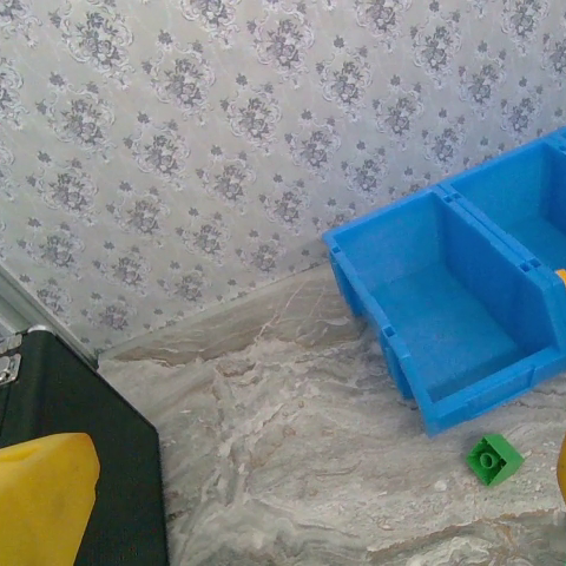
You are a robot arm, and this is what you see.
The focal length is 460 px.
**Question:** In the picture, would the black case at column 57, row 394 be moved right or left to get to the green lego at column 494, row 459?
**Answer:** right

**Question:** Would the fingertips go beyond being level with the green lego at column 494, row 459 if the gripper moved 10cm the way it points?
**Answer:** No.

**Question:** Would the fingertips end up short of the black case at column 57, row 394 if the gripper moved forward exactly 40cm?
**Answer:** No.

